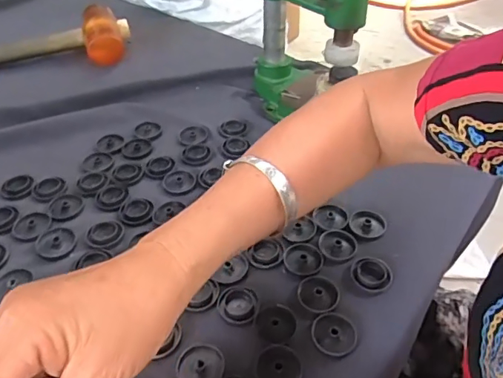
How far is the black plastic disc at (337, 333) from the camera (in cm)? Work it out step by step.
Endpoints: (311, 335), (357, 335)
Physical size ≈ 3.5 cm
Size in the image = 357 - 311 = 46 px
Focal length ≈ 480 px
Depth = focal length * physical size / size in the image = 480 * 3.5 / 46 = 36.5 cm
